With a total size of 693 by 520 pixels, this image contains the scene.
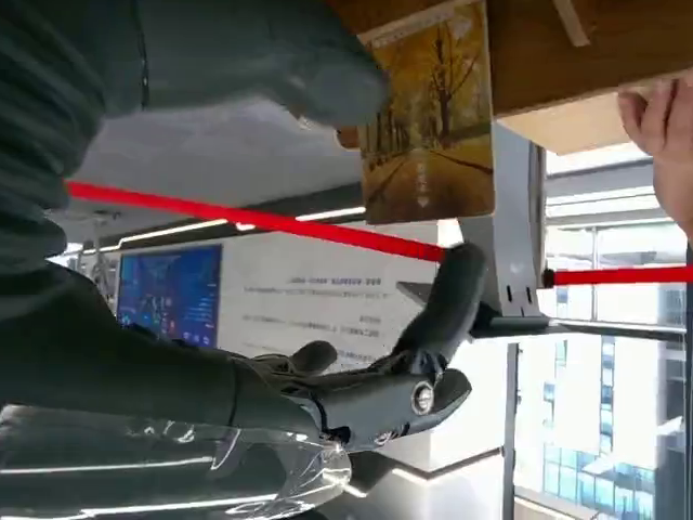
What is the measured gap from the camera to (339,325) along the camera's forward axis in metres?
3.810

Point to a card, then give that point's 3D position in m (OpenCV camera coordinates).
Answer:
[429,120], at (0.028, -0.046, 0.154)

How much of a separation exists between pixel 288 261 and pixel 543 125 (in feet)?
12.923

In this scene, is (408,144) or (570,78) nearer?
(570,78)

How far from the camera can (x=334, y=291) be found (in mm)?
3906

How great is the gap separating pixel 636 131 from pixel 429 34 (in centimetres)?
39.4

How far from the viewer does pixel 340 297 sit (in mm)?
3843

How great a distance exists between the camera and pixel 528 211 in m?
1.384

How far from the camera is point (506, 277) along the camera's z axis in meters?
1.244

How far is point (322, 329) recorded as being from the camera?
3939 millimetres

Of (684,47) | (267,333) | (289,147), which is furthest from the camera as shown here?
(267,333)

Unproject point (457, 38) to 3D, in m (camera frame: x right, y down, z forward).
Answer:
(0.035, -0.069, 0.144)

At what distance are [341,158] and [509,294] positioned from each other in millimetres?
2154

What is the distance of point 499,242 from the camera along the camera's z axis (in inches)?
49.11

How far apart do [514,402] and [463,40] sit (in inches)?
158.94

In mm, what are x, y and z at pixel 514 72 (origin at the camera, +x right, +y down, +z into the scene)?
(51, -56, 136)

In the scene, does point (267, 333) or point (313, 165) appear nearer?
point (313, 165)

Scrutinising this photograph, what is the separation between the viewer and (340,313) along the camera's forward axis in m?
3.816
